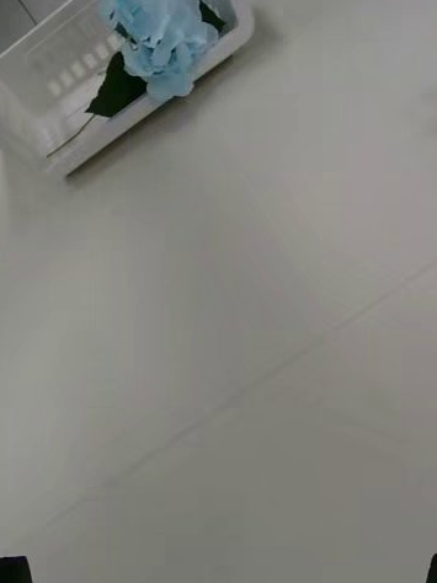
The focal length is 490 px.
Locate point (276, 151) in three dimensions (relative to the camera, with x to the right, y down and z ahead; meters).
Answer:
(0.062, -0.148, 0.530)

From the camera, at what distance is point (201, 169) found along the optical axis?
1.880ft

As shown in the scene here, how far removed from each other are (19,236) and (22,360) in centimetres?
22.7

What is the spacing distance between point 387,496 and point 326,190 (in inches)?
11.13

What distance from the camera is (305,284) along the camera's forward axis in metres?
0.410

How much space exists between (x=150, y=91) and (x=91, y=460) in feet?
1.534

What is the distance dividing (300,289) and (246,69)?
0.380m

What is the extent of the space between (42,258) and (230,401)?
358 millimetres

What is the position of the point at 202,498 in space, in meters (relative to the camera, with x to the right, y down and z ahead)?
(-0.012, 0.151, 0.340)

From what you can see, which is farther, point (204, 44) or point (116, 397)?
point (204, 44)

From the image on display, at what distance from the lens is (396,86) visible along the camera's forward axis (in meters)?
0.505

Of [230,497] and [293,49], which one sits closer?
[230,497]

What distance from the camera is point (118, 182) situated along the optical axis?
639 mm

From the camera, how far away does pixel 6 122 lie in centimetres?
72.2

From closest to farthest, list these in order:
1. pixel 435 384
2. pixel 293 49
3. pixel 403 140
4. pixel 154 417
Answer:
1. pixel 435 384
2. pixel 154 417
3. pixel 403 140
4. pixel 293 49

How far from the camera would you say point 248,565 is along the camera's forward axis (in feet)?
0.983

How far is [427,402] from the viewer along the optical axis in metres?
0.311

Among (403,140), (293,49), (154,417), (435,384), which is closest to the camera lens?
(435,384)

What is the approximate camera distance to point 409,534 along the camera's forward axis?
0.271 metres

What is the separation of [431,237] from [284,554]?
0.259m

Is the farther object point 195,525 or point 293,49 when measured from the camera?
point 293,49

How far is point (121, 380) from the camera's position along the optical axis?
1.444ft

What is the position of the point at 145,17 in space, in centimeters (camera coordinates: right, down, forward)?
(-8.7, -32.7, 60.3)
